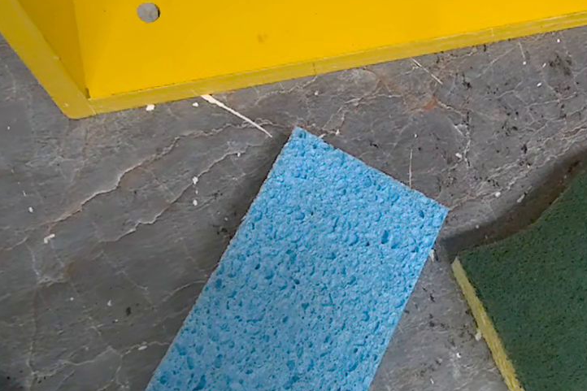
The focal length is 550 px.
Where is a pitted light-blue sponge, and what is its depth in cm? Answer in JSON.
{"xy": [270, 364], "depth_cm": 21.2}
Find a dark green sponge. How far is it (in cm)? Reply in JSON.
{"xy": [567, 289], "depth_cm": 22.8}
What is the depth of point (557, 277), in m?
0.229
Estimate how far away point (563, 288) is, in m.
0.228
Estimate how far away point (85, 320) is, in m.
0.222
